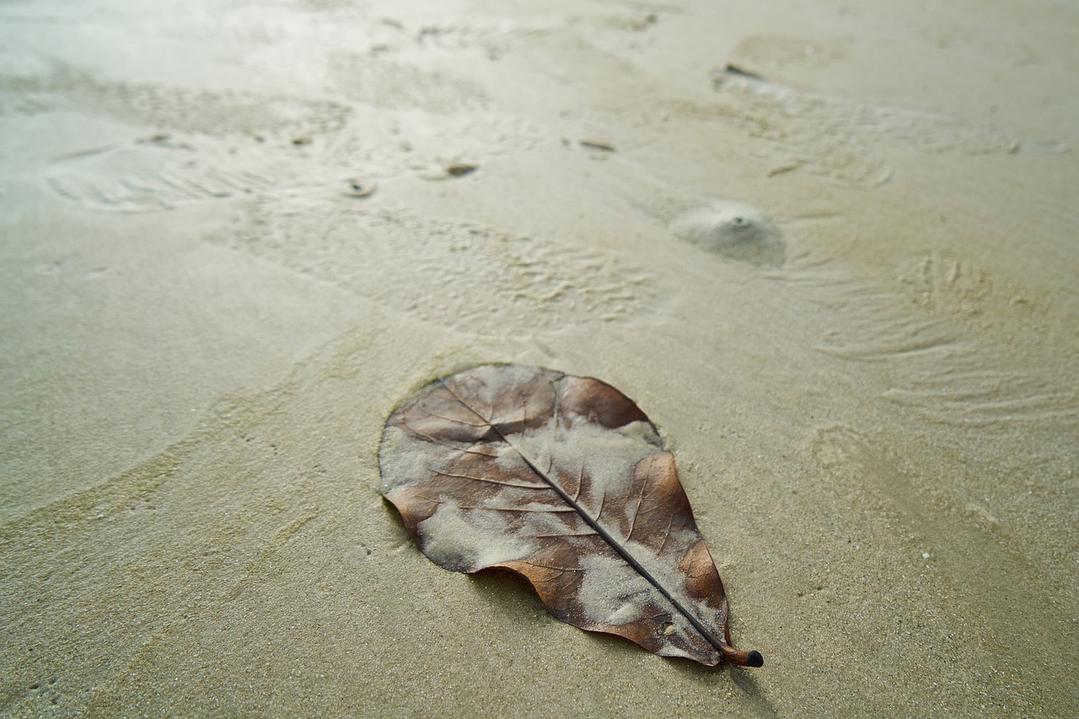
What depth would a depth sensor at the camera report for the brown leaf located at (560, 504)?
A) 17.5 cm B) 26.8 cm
B
